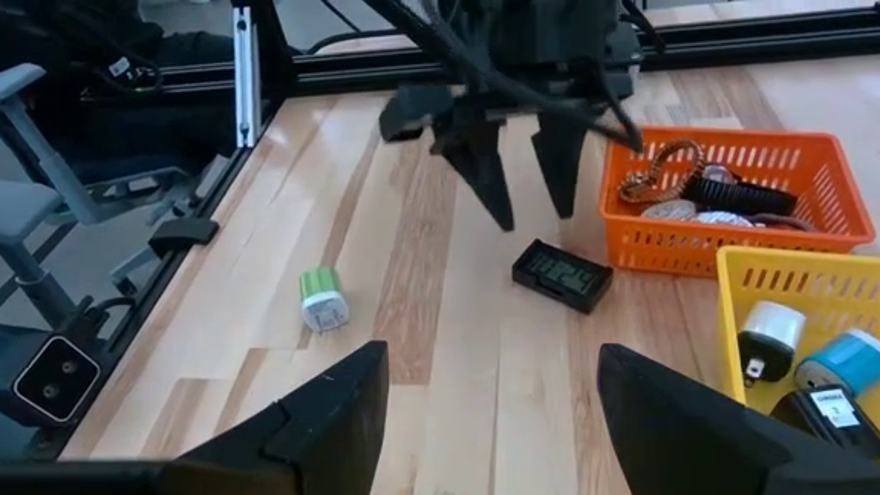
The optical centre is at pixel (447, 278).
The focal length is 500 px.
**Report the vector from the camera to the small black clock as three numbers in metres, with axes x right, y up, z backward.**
(0.072, 0.005, -0.352)

